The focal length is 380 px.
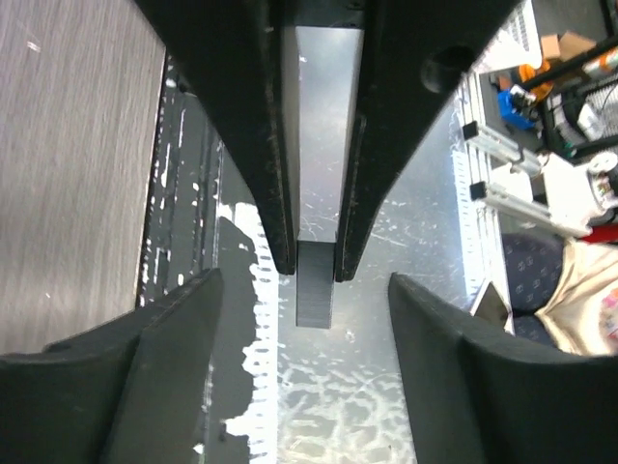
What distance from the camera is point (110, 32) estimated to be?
1.089ft

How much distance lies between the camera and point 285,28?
0.071 metres

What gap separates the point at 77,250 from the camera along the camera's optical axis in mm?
282

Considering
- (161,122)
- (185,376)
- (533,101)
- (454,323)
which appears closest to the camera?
(454,323)

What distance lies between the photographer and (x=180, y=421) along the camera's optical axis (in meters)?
0.107

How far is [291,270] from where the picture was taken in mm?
123

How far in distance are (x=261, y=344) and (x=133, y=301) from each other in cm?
12.0

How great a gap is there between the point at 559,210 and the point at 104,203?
803mm

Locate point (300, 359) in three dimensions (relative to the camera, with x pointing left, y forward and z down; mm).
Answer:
(8, 375, 124)

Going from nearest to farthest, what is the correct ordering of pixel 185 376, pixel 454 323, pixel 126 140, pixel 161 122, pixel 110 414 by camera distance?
pixel 110 414, pixel 454 323, pixel 185 376, pixel 126 140, pixel 161 122

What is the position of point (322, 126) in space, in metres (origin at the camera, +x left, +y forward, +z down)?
(-0.016, 0.464, -0.132)

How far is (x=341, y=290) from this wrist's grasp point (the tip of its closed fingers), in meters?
0.282

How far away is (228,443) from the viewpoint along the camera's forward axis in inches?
12.40

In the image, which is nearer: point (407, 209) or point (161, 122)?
point (161, 122)

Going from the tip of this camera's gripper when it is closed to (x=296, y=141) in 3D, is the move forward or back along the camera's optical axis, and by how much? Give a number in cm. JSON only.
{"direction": "back", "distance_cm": 4.7}

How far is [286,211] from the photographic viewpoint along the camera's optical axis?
0.101 m

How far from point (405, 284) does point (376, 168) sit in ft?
0.188

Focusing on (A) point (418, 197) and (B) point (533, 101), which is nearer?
(A) point (418, 197)

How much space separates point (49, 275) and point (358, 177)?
26.9cm

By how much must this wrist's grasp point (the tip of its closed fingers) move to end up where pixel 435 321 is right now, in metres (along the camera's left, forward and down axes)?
(-0.035, -0.051, 0.006)

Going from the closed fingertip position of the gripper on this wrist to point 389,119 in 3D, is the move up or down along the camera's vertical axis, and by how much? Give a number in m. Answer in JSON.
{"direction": "up", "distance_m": 0.040}

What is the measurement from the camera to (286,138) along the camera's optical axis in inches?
3.28

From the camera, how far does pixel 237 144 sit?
0.083m

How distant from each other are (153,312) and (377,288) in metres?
0.385

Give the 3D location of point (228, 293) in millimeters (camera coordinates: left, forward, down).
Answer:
(73, 344, 54)

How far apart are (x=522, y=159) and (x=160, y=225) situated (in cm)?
69.5

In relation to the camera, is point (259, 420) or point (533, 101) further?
point (533, 101)
